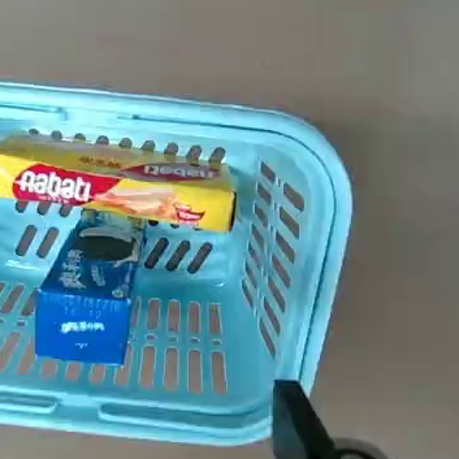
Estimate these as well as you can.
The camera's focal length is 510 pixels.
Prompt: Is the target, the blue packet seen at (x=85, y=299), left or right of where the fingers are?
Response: Left.

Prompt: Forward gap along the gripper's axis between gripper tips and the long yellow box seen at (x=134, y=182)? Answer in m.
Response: 0.241 metres.

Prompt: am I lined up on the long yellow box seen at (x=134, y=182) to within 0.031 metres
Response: No.

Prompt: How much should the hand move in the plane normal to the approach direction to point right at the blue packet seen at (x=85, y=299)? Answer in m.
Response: Left by 0.044 metres; down by 0.020 metres.

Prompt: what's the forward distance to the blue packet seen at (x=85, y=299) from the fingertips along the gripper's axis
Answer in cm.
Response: 17.4 centimetres.

